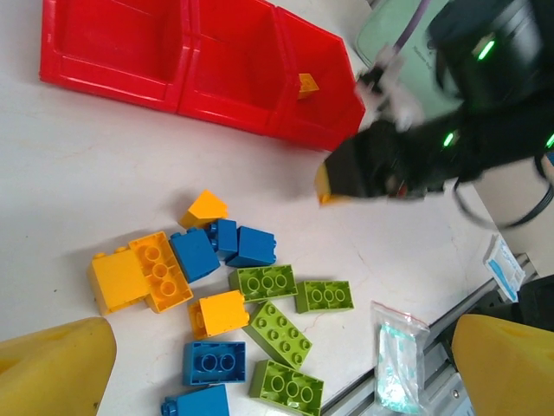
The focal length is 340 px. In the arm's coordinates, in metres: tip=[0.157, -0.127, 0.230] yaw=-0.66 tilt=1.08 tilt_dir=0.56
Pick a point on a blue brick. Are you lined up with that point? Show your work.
Blue brick: at (210, 363)
Going straight down, the gripper lands at: (128, 379)
Error right in the image: about 0.059 m
Error up in the image: about 0.013 m
Image right, in the arm's axes = (cos(yaw), sin(yaw)) = (cos(-0.66), sin(-0.66)) = (0.790, -0.613)
Image up, in the arm's axes = (-sin(yaw), cos(yaw)) = (0.613, 0.790)
Move = error right * image right + error up * image up = 0.059 * (0.790, -0.613) + 0.013 * (0.613, 0.790) = (0.055, -0.026) m
Target = tip + move = (0.157, -0.127) + (0.055, -0.026) = (0.212, -0.153) m
Length of the move = sqrt(0.055^2 + (-0.026)^2) = 0.061 m
Lined up (within 0.02 m)? 0.061 >= 0.02, so no
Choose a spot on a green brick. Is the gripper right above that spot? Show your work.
Green brick: at (278, 385)
Going straight down, the gripper lands at: (128, 379)
Error right in the image: about 0.123 m
Error up in the image: about -0.002 m
Image right, in the arm's axes = (cos(yaw), sin(yaw)) = (cos(-0.66), sin(-0.66)) = (0.790, -0.613)
Image up, in the arm's axes = (-sin(yaw), cos(yaw)) = (0.613, 0.790)
Move = error right * image right + error up * image up = 0.123 * (0.790, -0.613) + (-0.002) * (0.613, 0.790) = (0.096, -0.077) m
Target = tip + move = (0.157, -0.127) + (0.096, -0.077) = (0.253, -0.204) m
Length of the move = sqrt(0.096^2 + (-0.077)^2) = 0.123 m
Lined up (within 0.02 m)? 0.123 >= 0.02, so no
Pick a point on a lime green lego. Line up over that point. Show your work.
Lime green lego: at (318, 296)
Going straight down, the gripper lands at: (128, 379)
Error right in the image: about 0.173 m
Error up in the image: about 0.084 m
Image right, in the arm's axes = (cos(yaw), sin(yaw)) = (cos(-0.66), sin(-0.66)) = (0.790, -0.613)
Image up, in the arm's axes = (-sin(yaw), cos(yaw)) = (0.613, 0.790)
Move = error right * image right + error up * image up = 0.173 * (0.790, -0.613) + 0.084 * (0.613, 0.790) = (0.188, -0.040) m
Target = tip + move = (0.157, -0.127) + (0.188, -0.040) = (0.345, -0.167) m
Length of the move = sqrt(0.188^2 + (-0.040)^2) = 0.192 m
Lined up before the move (within 0.02 m)? 0.192 >= 0.02, so no
